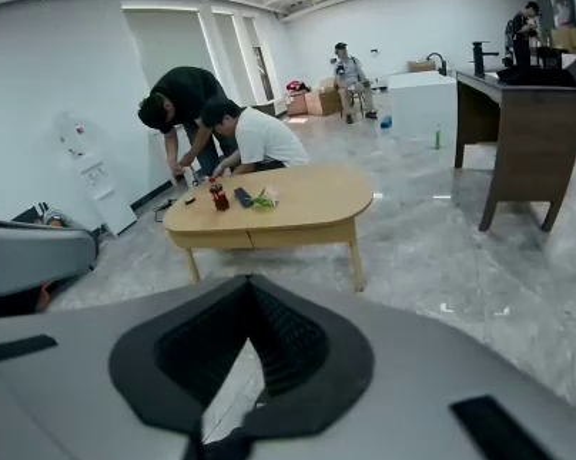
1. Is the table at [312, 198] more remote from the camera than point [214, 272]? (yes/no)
no
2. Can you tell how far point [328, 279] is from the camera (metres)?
Depth: 1.105 m.
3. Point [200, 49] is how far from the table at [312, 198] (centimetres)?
~362.4 cm
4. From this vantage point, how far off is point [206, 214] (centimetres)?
Roughly 93.7 cm.
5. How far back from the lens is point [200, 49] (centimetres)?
I'd estimate 253.5 cm.
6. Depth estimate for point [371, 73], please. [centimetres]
I'd estimate 441.9 cm.
